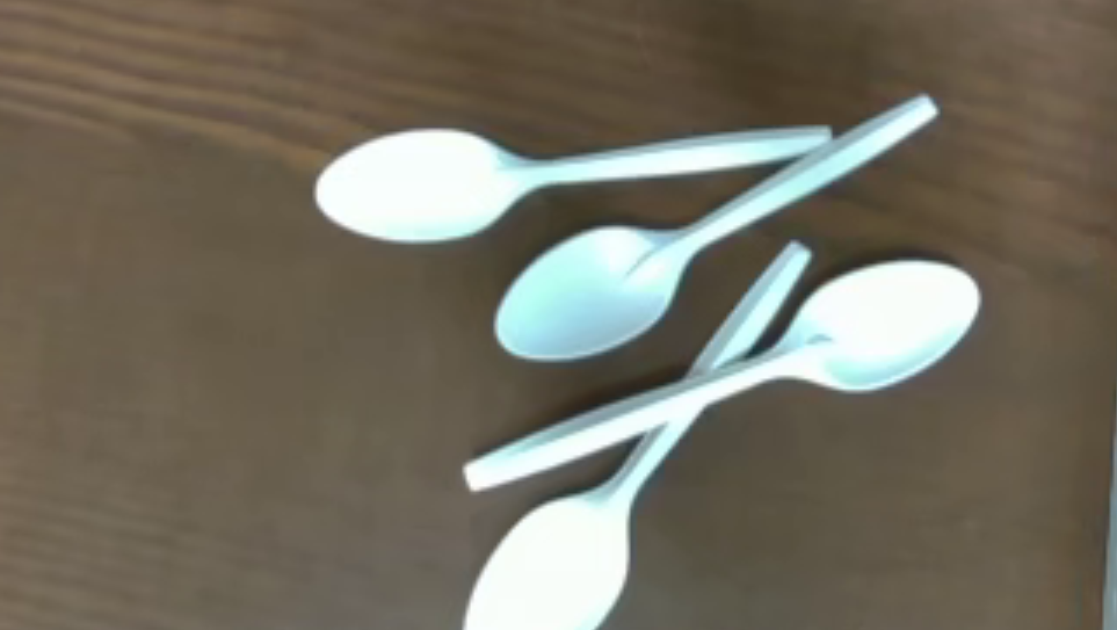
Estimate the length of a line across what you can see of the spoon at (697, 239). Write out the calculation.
Actual size ≈ 15.5 cm
Endpoints: (499, 339), (910, 133)
Size in the image = √((910 − 499)² + (339 − 133)²) = 460 px
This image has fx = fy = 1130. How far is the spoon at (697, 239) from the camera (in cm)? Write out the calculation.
Distance = focal length × actual size / size in the image = 1130 × 15.5 / 460 = 38.1 cm
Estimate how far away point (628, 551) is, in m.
0.344
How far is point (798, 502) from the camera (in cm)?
35.2
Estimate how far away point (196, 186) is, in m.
0.368
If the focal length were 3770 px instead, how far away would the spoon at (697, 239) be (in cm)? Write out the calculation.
Distance = focal length × actual size / size in the image = 3770 × 15.5 / 460 = 127.0 cm
